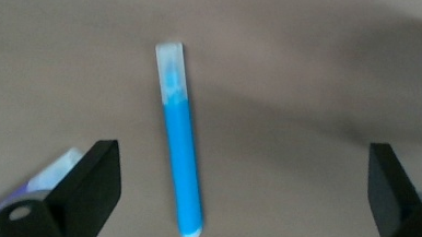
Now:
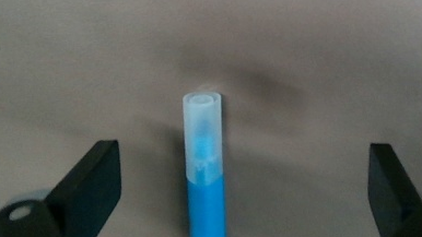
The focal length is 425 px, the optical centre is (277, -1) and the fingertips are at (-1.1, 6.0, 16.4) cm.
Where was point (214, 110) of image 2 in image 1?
[178, 55]
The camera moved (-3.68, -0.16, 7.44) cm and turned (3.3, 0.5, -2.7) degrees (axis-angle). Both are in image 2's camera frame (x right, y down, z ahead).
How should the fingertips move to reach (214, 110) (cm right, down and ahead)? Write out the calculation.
Match in image 1: (178, 55)
Lens distortion: small
Corrected for the turn = (178, 55) rotated by (-3.3, -0.5, 2.7) degrees = (170, 75)
Shift in x = 170 − 214 = -44 px
Pixels from centre = 170 − 277 = -107 px
Depth = (focal length × move right − pixels from centre × move ahead) / shift = (425 × (-3.68) − (-107) × 7.44) / (-44) = (-1564 − (-796.08)) / (-44) = -767.92 / (-44) = 17.5 cm
Right of the camera = (x − centre x) × depth / focal length = (214 − 277) × 17.5 / 425 = -2.6 cm
Down from the camera = (y − centre y) × depth / focal length = (110 − (-1)) × 17.5 / 425 = 4.6 cm
Offset = (right, down, depth) − fingertips = (-2.6, 4.6, 17.5) − (-1.1, 6.0, 16.4) = (-1.5, -1.4, 1.1) cm
Would the fingertips close on that exact spot? maybe
